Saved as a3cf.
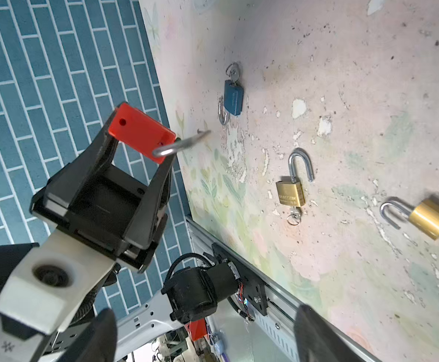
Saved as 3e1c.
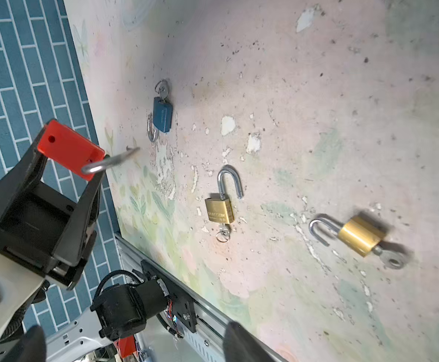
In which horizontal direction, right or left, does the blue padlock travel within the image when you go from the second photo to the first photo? right
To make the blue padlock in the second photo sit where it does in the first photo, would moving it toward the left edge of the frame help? no
